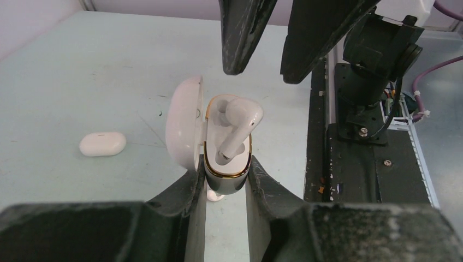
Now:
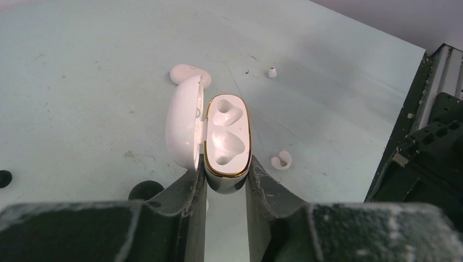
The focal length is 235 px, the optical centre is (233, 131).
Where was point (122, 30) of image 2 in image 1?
[15, 120]
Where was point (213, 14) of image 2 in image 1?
[112, 66]
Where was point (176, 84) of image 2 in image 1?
[91, 156]
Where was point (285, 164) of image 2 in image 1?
hidden
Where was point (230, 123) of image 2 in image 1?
moved
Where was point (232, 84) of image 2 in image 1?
[149, 132]
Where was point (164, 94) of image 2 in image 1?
[81, 172]
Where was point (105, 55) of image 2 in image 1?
[2, 157]
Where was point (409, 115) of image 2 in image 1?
[320, 93]
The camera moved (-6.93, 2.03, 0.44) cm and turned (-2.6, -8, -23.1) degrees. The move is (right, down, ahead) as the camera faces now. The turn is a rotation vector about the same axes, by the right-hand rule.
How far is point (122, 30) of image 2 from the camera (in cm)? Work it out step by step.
Match in image 1: (15, 120)
Lens distortion: small
With the camera's turn undone = (15, 120) rotated by (2.6, 8, 23.1) degrees = (88, 41)
Shift in x = 88 - 122 = -34 px
Pixels from centre = 88 - 233 = -145 px
Depth = (focal length · move right - pixels from centre · move ahead) / shift = (235 · (-6.93) - (-145) · 0.44) / (-34) = (-1628.55 - (-63.8)) / (-34) = -1564.75 / (-34) = 46.0 cm
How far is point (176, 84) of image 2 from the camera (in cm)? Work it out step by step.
Match in image 1: (91, 156)
Lens distortion: small
With the camera's turn undone = (91, 156) rotated by (2.6, 8, 23.1) degrees = (135, 97)
Shift in x = 135 - 176 = -41 px
Pixels from centre = 135 - 233 = -98 px
Depth = (focal length · move right - pixels from centre · move ahead) / shift = (235 · (-6.93) - (-98) · 0.44) / (-41) = (-1628.55 - (-43.12)) / (-41) = -1585.43 / (-41) = 38.7 cm
